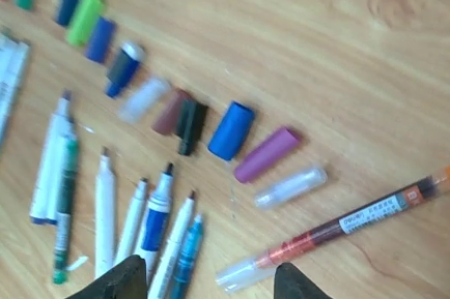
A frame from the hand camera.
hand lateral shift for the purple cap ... right 28 mm
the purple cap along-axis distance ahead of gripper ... 97 mm
